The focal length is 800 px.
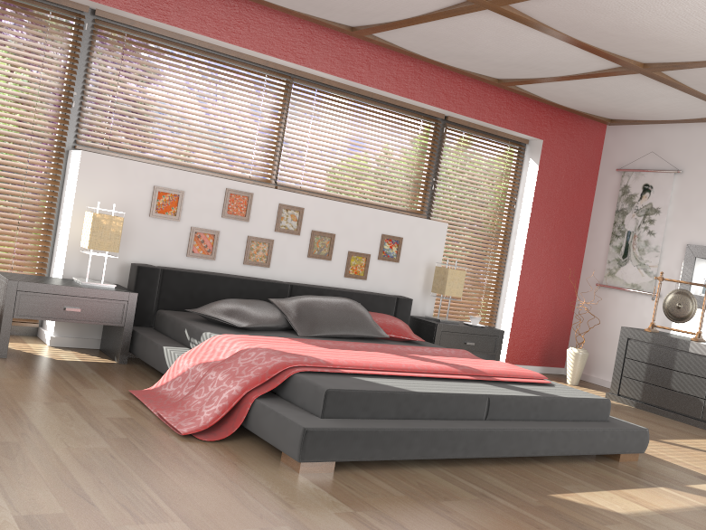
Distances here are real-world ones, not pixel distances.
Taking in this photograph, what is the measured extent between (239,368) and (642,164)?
485cm

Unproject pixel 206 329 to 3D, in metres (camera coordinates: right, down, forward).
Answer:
(-0.81, 0.36, 4.52)

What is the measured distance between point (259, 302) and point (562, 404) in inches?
77.9

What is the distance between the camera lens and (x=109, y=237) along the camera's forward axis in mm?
4779

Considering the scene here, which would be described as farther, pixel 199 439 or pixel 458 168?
pixel 458 168

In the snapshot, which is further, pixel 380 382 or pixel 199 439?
pixel 380 382

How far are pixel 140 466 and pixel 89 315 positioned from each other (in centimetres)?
189

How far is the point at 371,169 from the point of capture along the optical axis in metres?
6.39

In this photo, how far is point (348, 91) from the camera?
622cm

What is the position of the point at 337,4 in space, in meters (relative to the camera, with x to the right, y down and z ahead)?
(-0.09, -1.57, 4.86)

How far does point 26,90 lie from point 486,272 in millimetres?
4024

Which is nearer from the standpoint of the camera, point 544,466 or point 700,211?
point 544,466

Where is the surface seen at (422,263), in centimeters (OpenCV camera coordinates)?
(56, -1, 641)

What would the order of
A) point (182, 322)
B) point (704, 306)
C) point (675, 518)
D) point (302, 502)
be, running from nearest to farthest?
point (302, 502) < point (675, 518) < point (182, 322) < point (704, 306)

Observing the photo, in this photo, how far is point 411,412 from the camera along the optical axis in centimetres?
357

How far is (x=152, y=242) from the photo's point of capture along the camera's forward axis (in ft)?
17.1

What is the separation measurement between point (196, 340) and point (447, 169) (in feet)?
10.4

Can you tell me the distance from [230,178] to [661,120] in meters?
3.64

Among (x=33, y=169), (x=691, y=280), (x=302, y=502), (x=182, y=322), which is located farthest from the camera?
(x=691, y=280)

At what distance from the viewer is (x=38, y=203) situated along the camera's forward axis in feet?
16.7

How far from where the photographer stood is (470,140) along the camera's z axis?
22.6 feet

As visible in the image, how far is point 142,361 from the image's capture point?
494 centimetres

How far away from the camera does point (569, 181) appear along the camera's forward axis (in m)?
7.34
